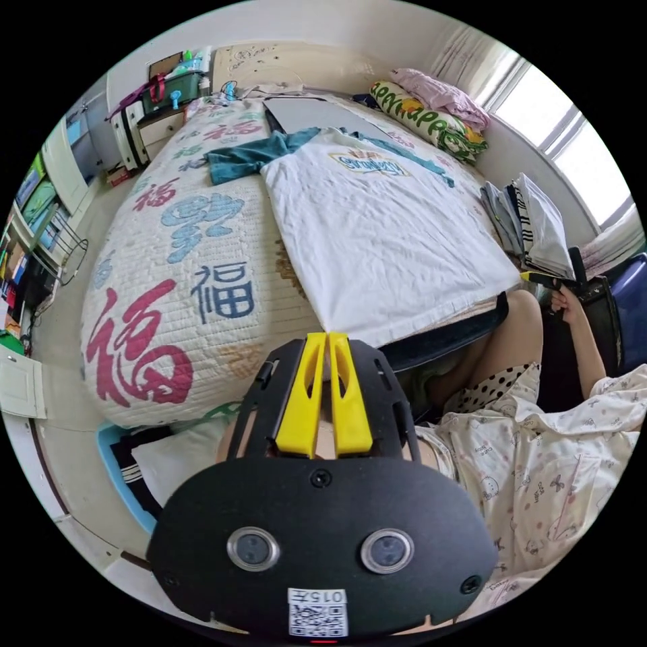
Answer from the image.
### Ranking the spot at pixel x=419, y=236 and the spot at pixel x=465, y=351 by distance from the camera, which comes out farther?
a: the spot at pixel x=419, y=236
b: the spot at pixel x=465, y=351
b

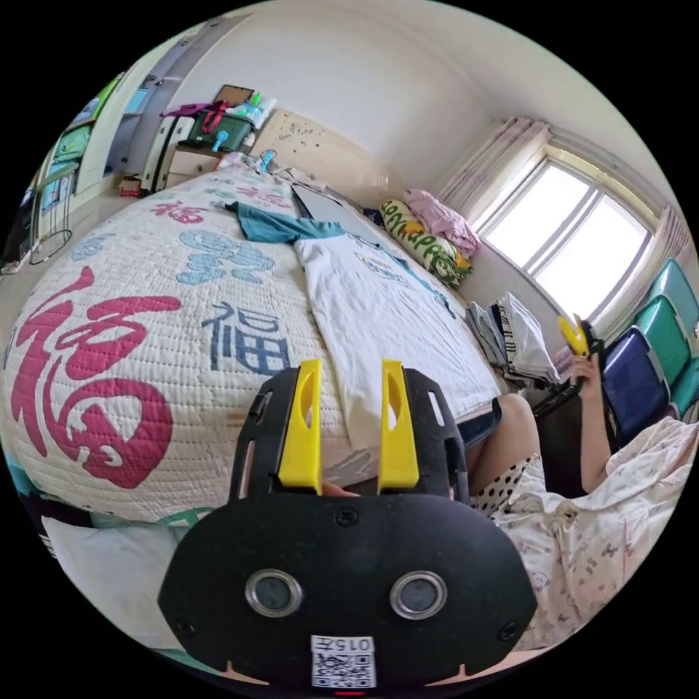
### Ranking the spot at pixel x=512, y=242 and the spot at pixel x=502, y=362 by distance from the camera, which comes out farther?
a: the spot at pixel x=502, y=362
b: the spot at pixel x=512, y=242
b

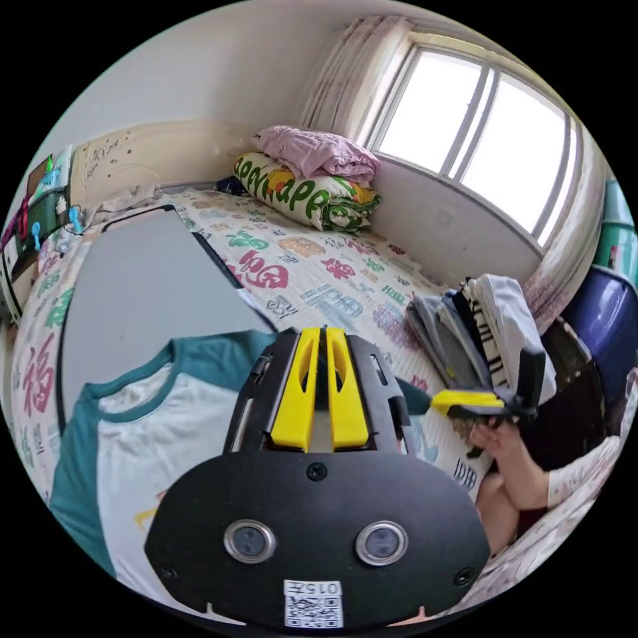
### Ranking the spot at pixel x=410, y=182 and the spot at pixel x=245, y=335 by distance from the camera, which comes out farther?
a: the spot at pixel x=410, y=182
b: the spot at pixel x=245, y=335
a

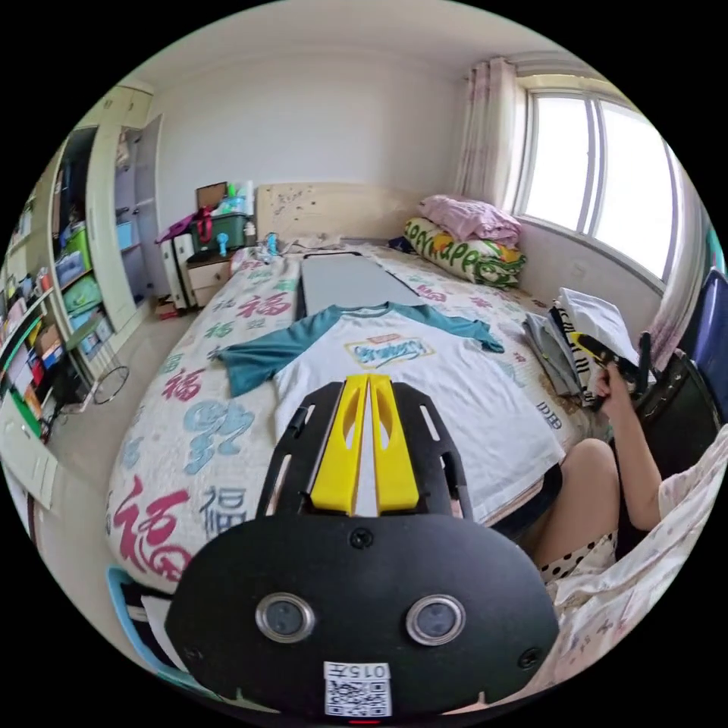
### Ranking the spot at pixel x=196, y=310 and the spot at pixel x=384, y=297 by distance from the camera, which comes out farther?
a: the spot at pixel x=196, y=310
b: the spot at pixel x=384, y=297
a

